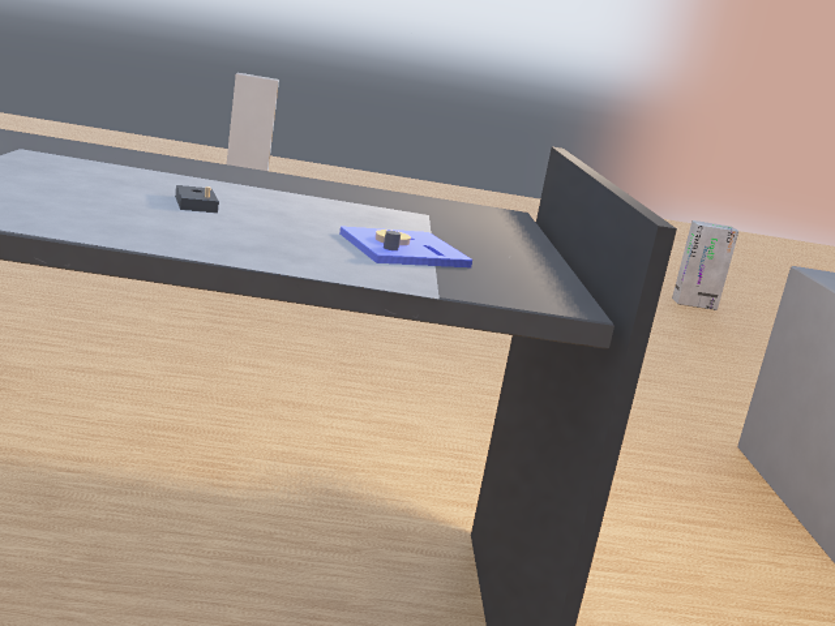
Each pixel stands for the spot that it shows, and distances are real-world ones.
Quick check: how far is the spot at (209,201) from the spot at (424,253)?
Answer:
284 mm
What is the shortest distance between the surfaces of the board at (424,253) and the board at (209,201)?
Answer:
155 mm
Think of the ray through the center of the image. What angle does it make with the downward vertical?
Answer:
73°
